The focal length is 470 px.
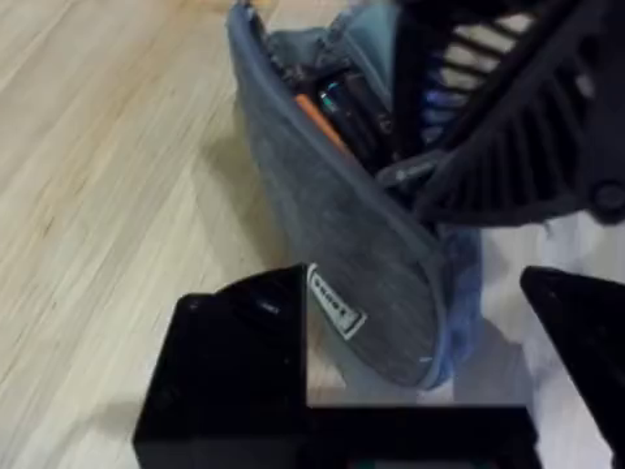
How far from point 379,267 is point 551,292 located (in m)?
0.068

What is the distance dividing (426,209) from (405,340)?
0.277 feet

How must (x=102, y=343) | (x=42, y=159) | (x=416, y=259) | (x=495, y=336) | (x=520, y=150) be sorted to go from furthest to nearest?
1. (x=42, y=159)
2. (x=495, y=336)
3. (x=102, y=343)
4. (x=416, y=259)
5. (x=520, y=150)

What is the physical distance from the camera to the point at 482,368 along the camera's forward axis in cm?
27.1

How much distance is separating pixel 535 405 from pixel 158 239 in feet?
0.781

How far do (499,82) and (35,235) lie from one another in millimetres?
267

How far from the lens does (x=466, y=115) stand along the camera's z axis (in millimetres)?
134

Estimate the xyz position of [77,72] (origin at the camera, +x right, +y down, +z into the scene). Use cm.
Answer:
(-16.3, -11.2, 32.9)

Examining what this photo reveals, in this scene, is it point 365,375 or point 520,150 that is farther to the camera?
point 365,375

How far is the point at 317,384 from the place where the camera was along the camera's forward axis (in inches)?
10.20

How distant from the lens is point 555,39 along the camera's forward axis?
10.5cm

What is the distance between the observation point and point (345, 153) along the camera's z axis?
0.203 m

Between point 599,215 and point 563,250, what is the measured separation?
22.6 cm

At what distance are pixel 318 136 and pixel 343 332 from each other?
0.104 m

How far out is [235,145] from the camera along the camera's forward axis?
0.315 m

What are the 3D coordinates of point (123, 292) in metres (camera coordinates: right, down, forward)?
(-0.108, 0.033, 0.270)

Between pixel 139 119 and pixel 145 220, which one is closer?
pixel 145 220

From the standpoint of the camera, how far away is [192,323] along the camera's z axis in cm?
14.9

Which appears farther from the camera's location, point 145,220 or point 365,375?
point 145,220

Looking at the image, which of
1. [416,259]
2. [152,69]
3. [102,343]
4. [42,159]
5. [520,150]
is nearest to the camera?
[520,150]

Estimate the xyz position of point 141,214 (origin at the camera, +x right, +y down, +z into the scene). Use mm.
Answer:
(-105, -12, 290)

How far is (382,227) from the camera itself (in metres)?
0.195

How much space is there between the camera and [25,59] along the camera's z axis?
12.98 inches
